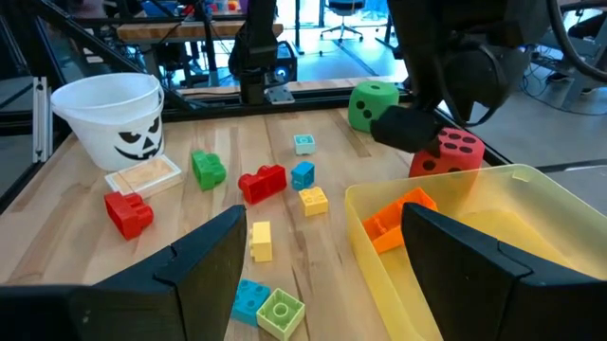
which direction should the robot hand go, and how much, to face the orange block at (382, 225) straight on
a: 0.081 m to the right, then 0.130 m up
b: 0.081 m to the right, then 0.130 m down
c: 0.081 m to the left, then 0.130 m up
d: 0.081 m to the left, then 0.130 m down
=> b
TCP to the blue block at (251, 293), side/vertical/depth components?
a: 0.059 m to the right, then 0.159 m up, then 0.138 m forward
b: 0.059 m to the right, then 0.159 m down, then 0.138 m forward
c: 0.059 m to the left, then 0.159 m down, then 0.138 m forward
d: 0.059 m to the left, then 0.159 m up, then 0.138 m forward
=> c
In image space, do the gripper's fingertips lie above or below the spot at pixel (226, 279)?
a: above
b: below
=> a
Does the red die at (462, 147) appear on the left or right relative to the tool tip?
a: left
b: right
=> b
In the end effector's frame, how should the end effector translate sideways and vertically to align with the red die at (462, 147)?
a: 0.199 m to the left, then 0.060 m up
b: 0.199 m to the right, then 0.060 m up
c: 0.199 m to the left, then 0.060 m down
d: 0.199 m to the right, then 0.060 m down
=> d
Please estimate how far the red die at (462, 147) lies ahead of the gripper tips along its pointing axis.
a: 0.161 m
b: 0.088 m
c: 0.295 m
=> c
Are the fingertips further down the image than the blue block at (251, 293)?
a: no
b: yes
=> a
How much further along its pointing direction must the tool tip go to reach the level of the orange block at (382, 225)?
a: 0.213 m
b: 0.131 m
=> a
